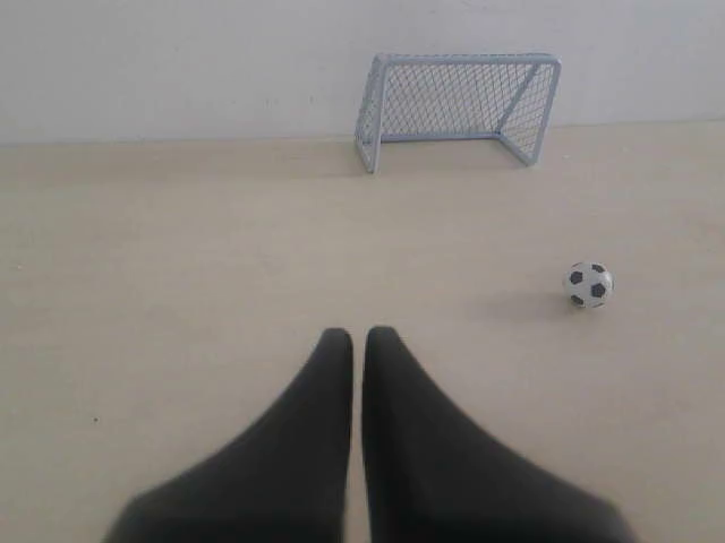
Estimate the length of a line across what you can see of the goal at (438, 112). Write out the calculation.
Real size ~ 22.1 cm
Opposite edges: (359, 113), (548, 112)
Apparent size = sqrt((548 - 359)**2 + (113 - 112)**2) = 189 px
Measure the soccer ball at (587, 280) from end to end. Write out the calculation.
Real size ~ 3.4 cm
Opposite edges: (587, 263), (587, 307)
Apparent size = 307 - 263 = 44 px
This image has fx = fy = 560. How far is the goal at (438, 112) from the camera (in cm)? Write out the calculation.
Distance from the camera = focal length * real size / apparent size = 560 * 22.1 / 189 = 65.5 cm
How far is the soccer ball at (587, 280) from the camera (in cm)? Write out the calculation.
Distance from the camera = focal length * real size / apparent size = 560 * 3.4 / 44 = 43.3 cm
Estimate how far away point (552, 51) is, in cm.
72.2
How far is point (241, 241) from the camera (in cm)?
49.5
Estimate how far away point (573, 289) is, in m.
0.43
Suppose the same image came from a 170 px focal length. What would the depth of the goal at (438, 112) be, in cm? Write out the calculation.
Distance from the camera = focal length * real size / apparent size = 170 * 22.1 / 189 = 19.9 cm
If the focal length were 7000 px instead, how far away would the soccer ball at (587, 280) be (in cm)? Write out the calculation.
Distance from the camera = focal length * real size / apparent size = 7000 * 3.4 / 44 = 540.9 cm
